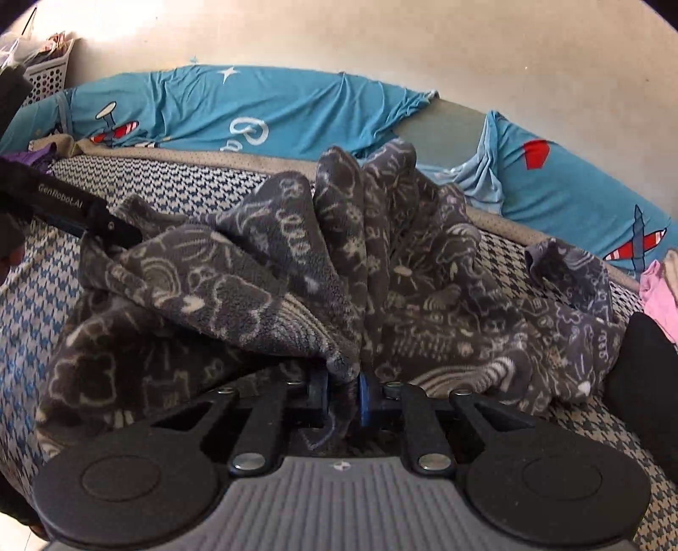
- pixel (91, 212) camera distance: 144 mm
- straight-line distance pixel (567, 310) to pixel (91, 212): 417 mm
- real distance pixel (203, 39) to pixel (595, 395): 876 mm
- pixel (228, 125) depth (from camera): 475 mm
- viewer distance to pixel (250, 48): 463 mm
